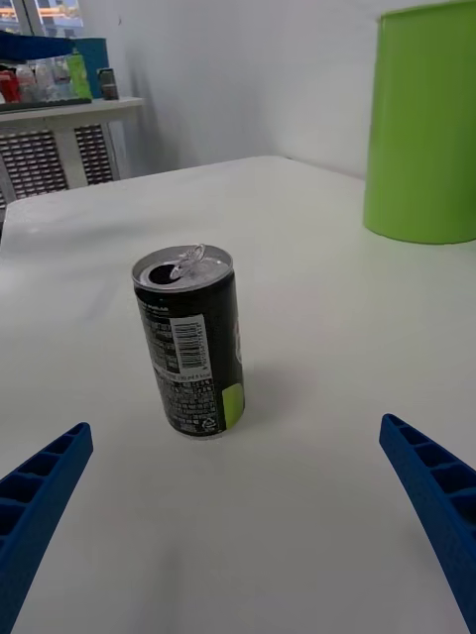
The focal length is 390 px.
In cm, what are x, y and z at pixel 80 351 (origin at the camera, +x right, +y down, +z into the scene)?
(-12.5, 2.5, 31.7)

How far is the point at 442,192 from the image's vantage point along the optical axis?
16.34 inches

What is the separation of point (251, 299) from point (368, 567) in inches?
9.50

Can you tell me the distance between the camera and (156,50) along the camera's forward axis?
4.739 ft

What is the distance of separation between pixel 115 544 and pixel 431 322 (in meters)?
0.276

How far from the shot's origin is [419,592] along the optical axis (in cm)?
15.9

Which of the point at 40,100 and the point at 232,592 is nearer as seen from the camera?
the point at 232,592

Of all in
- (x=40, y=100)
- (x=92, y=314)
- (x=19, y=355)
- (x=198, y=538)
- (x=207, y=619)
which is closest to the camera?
(x=207, y=619)

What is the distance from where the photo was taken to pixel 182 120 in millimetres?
1425

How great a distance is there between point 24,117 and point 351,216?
1.224m

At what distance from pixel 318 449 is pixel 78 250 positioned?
414mm

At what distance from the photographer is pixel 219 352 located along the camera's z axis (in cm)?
20.3

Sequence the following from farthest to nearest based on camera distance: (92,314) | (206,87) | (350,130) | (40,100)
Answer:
(40,100), (206,87), (350,130), (92,314)

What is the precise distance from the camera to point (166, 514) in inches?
7.65

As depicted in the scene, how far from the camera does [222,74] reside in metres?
1.048

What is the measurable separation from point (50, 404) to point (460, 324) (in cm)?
31.8

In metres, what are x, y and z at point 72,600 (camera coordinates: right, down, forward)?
(-0.069, 0.120, 0.165)

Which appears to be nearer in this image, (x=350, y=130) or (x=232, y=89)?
(x=350, y=130)

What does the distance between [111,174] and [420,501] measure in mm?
3239

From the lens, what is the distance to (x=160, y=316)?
18.8cm

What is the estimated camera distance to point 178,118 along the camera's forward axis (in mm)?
1450

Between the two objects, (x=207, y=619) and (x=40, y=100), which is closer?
(x=207, y=619)

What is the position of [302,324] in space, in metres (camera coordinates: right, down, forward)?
(0.058, 0.004, 0.329)
